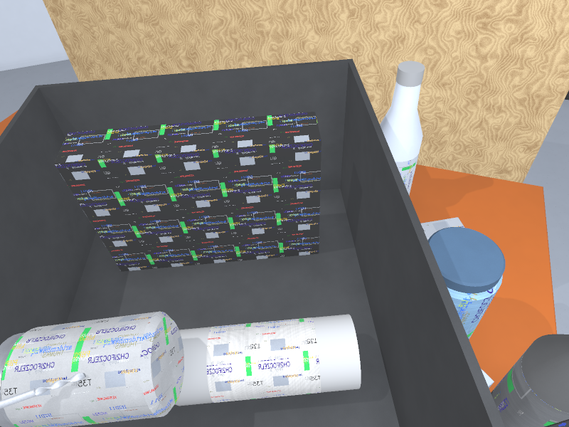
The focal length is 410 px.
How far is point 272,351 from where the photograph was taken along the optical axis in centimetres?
40.3

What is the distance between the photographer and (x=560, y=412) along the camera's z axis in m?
0.333

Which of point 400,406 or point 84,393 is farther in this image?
point 400,406

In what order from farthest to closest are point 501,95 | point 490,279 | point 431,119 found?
point 431,119, point 501,95, point 490,279

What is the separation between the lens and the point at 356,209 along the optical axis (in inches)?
21.41

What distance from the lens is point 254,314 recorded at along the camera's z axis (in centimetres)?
51.6

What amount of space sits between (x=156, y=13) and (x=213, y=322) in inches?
25.91

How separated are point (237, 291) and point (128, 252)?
15.4cm

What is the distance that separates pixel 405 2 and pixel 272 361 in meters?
0.592

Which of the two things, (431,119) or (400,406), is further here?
(431,119)

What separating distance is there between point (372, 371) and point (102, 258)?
0.403 meters

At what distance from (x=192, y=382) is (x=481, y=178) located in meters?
0.546

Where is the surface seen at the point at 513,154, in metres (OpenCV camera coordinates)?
(0.439, -0.112, 0.781)

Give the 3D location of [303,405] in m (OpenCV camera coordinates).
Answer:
(0.020, 0.206, 0.437)

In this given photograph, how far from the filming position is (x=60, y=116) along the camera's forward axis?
21.15 inches

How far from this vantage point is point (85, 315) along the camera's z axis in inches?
20.78

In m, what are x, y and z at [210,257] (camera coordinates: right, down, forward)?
(-0.102, 0.062, 0.566)

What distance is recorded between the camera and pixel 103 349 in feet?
1.073

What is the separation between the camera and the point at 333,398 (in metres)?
0.441

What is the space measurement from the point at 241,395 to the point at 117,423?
14.4cm

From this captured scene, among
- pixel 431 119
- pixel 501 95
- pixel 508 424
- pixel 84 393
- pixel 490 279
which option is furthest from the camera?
pixel 431 119

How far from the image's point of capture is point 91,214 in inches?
19.08
